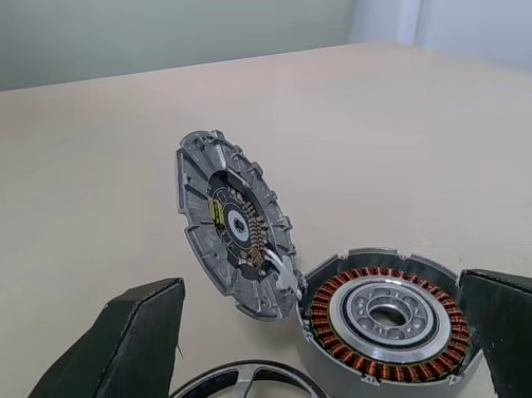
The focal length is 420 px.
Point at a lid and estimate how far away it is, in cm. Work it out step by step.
Position in the image: (237, 232)
Edges: (186, 136), (285, 315)
Apparent size = sqrt((285 - 186)^2 + (315 - 136)^2) = 205 px
Actual size ≈ 8.6 cm
Depth = focal length * actual size / apparent size = 420 * 8.6 / 205 = 17.6 cm
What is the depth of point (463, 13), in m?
0.867
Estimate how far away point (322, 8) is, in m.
0.933
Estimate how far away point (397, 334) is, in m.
0.191
